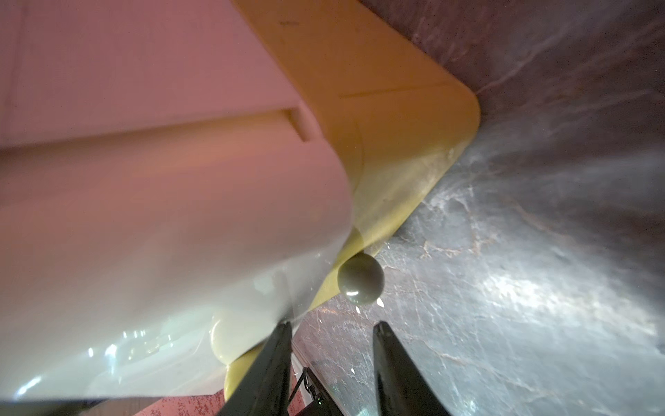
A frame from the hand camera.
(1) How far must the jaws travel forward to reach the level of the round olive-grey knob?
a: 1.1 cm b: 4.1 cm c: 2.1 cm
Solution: b
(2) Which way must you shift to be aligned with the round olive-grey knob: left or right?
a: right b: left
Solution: a
